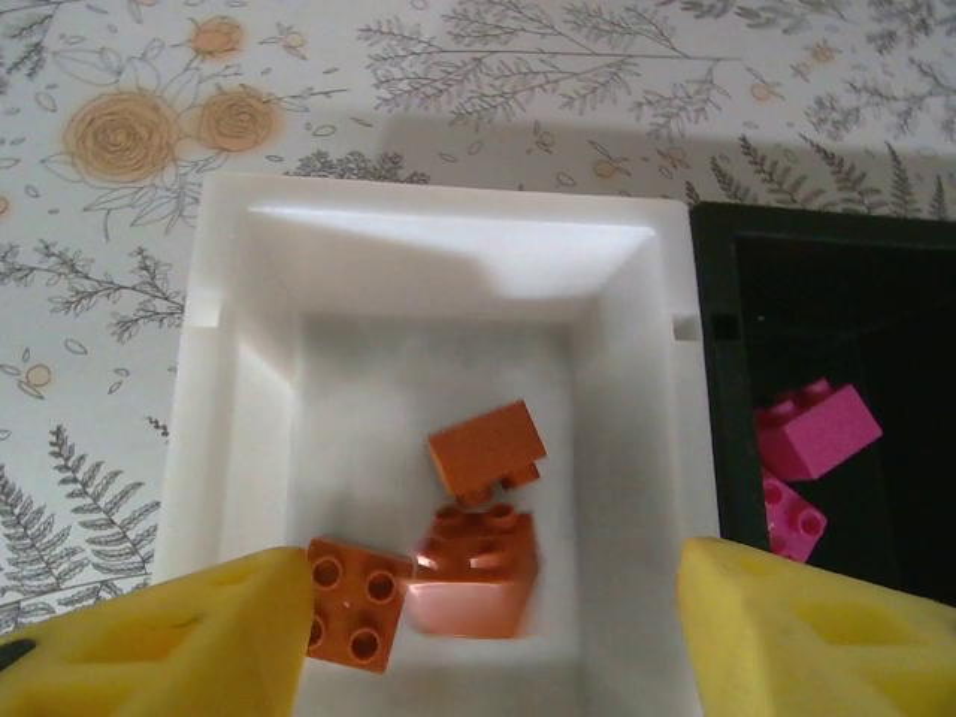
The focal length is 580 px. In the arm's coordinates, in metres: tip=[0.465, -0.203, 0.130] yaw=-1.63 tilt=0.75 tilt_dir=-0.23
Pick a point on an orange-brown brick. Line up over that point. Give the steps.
Orange-brown brick: at (469, 589)
Going straight down, the gripper lands at: (453, 556)
Error right in the image ≈ 0.004 m
Error up in the image ≈ -0.008 m
Image right, in the arm's axes = (cos(yaw), sin(yaw)) = (cos(-1.63), sin(-1.63)) = (-0.059, -0.998)
Image up, in the arm's axes = (-sin(yaw), cos(yaw)) = (0.998, -0.059)
Move = error right × image right + error up × image up = 0.004 × (-0.059, -0.998) + (-0.008) × (0.998, -0.059) = (-0.008, -0.004) m
New position = tip + move = (0.465, -0.203) + (-0.008, -0.004) = (0.457, -0.207) m
Distance to move = √((-0.008)² + (-0.004)²) = 0.009 m
Lined up before the move (within 0.02 m)? 0.009 < 0.02, so yes
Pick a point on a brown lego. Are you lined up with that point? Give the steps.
Brown lego: at (356, 581)
Going straight down, the gripper lands at: (453, 556)
Error right in the image ≈ -0.027 m
Error up in the image ≈ -0.008 m
Image right, in the arm's axes = (cos(yaw), sin(yaw)) = (cos(-1.63), sin(-1.63)) = (-0.059, -0.998)
Image up, in the arm's axes = (-sin(yaw), cos(yaw)) = (0.998, -0.059)
Move = error right × image right + error up × image up = -0.027 × (-0.059, -0.998) + (-0.008) × (0.998, -0.059) = (-0.006, 0.027) m
New position = tip + move = (0.465, -0.203) + (-0.006, 0.027) = (0.459, -0.176) m
Distance to move = √((-0.006)² + 0.027²) = 0.028 m
Lined up (within 0.02 m)? 0.028 ≥ 0.02, so no
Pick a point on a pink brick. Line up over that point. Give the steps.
Pink brick: at (817, 426)
Going straight down, the gripper lands at: (453, 556)
Error right in the image ≈ 0.120 m
Error up in the image ≈ 0.038 m
Image right, in the arm's axes = (cos(yaw), sin(yaw)) = (cos(-1.63), sin(-1.63)) = (-0.059, -0.998)
Image up, in the arm's axes = (-sin(yaw), cos(yaw)) = (0.998, -0.059)
Move = error right × image right + error up × image up = 0.120 × (-0.059, -0.998) + 0.038 × (0.998, -0.059) = (0.031, -0.122) m
New position = tip + move = (0.465, -0.203) + (0.031, -0.122) = (0.496, -0.325) m
Distance to move = √(0.031² + (-0.122)²) = 0.126 m
Lined up before the move (within 0.02 m)? 0.126 ≥ 0.02, so no
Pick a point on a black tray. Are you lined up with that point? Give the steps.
Black tray: at (811, 295)
Going straight down, the gripper lands at: (453, 556)
Error right in the image ≈ 0.117 m
Error up in the image ≈ 0.079 m
Image right, in the arm's axes = (cos(yaw), sin(yaw)) = (cos(-1.63), sin(-1.63)) = (-0.059, -0.998)
Image up, in the arm's axes = (-sin(yaw), cos(yaw)) = (0.998, -0.059)
Move = error right × image right + error up × image up = 0.117 × (-0.059, -0.998) + 0.079 × (0.998, -0.059) = (0.072, -0.121) m
New position = tip + move = (0.465, -0.203) + (0.072, -0.121) = (0.537, -0.324) m
Distance to move = √(0.072² + (-0.121)²) = 0.141 m
Lined up (within 0.02 m)? 0.141 ≥ 0.02, so no
